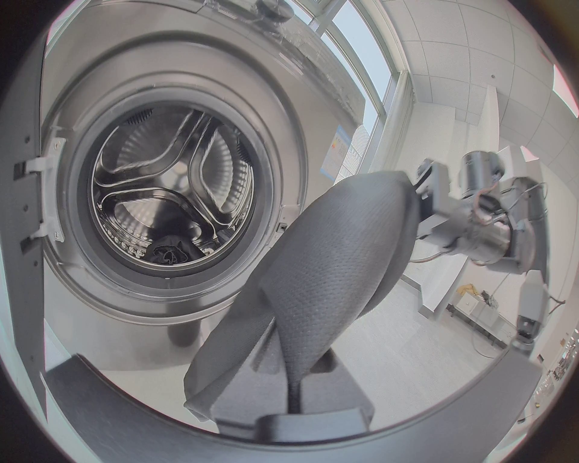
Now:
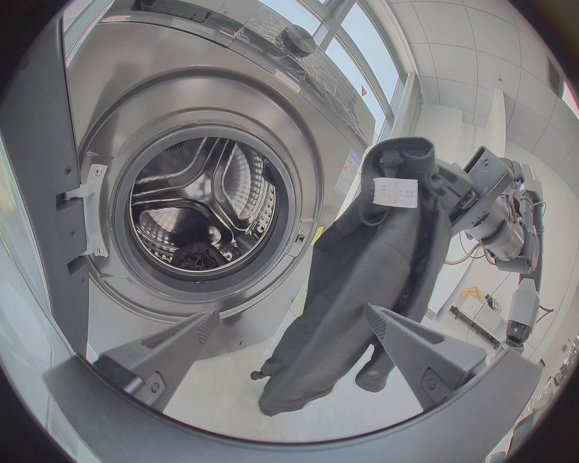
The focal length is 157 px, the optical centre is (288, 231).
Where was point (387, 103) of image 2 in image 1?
[379, 101]
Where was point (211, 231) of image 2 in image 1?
[191, 225]
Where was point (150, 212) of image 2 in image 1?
[125, 205]
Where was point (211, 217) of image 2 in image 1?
[190, 210]
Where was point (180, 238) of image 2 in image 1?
[158, 233]
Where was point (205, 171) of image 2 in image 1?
[183, 158]
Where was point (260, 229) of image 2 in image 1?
[241, 221]
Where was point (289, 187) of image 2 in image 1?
[265, 163]
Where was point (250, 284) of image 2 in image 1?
[225, 280]
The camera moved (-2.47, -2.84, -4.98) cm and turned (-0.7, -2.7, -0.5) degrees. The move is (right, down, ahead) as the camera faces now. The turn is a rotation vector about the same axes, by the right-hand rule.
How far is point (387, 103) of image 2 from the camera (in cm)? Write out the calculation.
In image 1: (379, 101)
Lens distortion: too large to triangulate
Depth by eye ≈ 144.7 cm
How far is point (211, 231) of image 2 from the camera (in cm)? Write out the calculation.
In image 1: (191, 225)
Lens distortion: too large to triangulate
Depth by eye ≈ 54.6 cm
